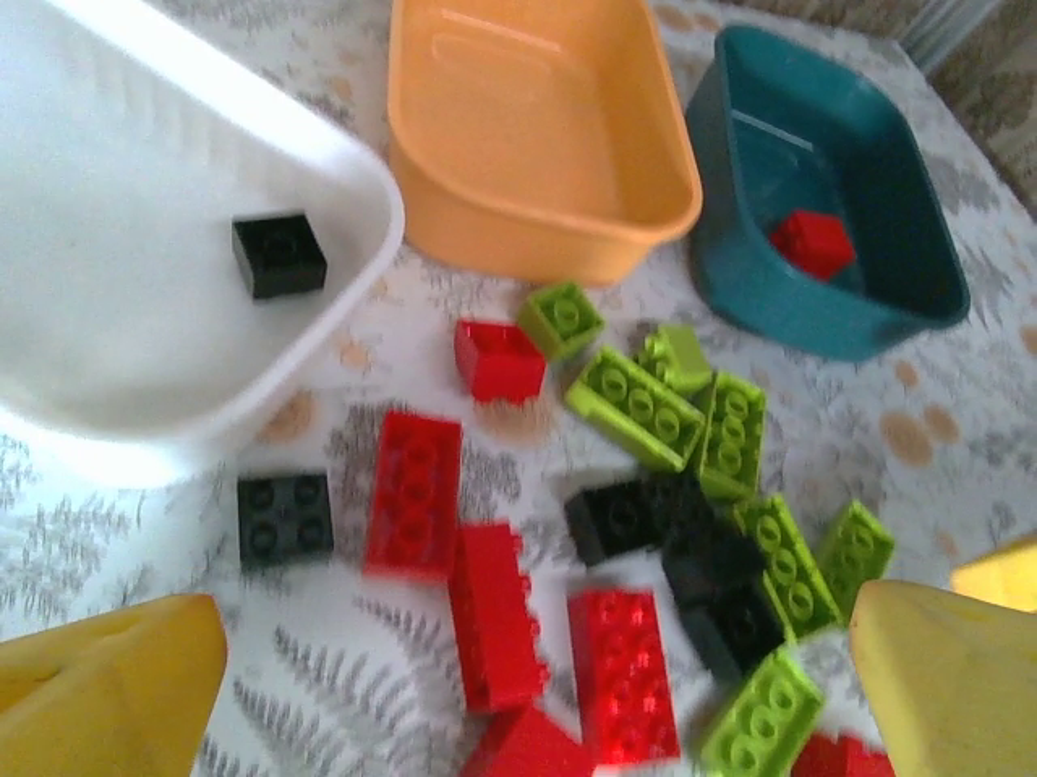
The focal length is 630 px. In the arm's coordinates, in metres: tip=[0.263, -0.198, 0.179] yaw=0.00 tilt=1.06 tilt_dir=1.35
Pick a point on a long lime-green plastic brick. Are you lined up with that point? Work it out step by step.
Long lime-green plastic brick: pixel (613, 392)
Spot straight below the gripper: (370, 716)
Error right in the image ≈ 0.098 m
Error up in the image ≈ 0.142 m
Image right, in the arm's axes = (cos(yaw), sin(yaw)) = (cos(0.00), sin(0.00)) = (1.000, 0.000)
Image up, in the arm's axes = (-sin(yaw), cos(yaw)) = (0.000, 1.000)
Move = error right × image right + error up × image up = 0.098 × (1.000, 0.000) + 0.142 × (0.000, 1.000) = (0.098, 0.142) m
New position = tip + move = (0.263, -0.198) + (0.098, 0.142) = (0.361, -0.056) m
Distance to move = √(0.098² + 0.142²) = 0.173 m
Lined up (within 0.02 m)? 0.173 ≥ 0.02, so no
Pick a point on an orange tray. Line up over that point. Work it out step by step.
Orange tray: pixel (541, 161)
Spot straight below the gripper: (370, 716)
Error right in the image ≈ 0.066 m
Error up in the image ≈ 0.308 m
Image right, in the arm's axes = (cos(yaw), sin(yaw)) = (cos(0.00), sin(0.00)) = (1.000, 0.000)
Image up, in the arm's axes = (-sin(yaw), cos(yaw)) = (0.000, 1.000)
Move = error right × image right + error up × image up = 0.066 × (1.000, 0.000) + 0.308 × (0.000, 1.000) = (0.066, 0.308) m
New position = tip + move = (0.263, -0.198) + (0.066, 0.308) = (0.329, 0.110) m
Distance to move = √(0.066² + 0.308²) = 0.315 m
Lined up to begin with (within 0.02 m)? 0.315 ≥ 0.02, so no
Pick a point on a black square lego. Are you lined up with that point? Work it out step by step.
Black square lego: pixel (279, 254)
Spot straight below the gripper: (370, 716)
Error right in the image ≈ -0.064 m
Error up in the image ≈ 0.172 m
Image right, in the arm's axes = (cos(yaw), sin(yaw)) = (cos(0.00), sin(0.00)) = (1.000, 0.000)
Image up, in the arm's axes = (-sin(yaw), cos(yaw)) = (0.000, 1.000)
Move = error right × image right + error up × image up = -0.064 × (1.000, 0.000) + 0.172 × (0.000, 1.000) = (-0.064, 0.172) m
New position = tip + move = (0.263, -0.198) + (-0.064, 0.172) = (0.199, -0.026) m
Distance to move = √((-0.064)² + 0.172²) = 0.184 m
Lined up (within 0.02 m)? 0.184 ≥ 0.02, so no
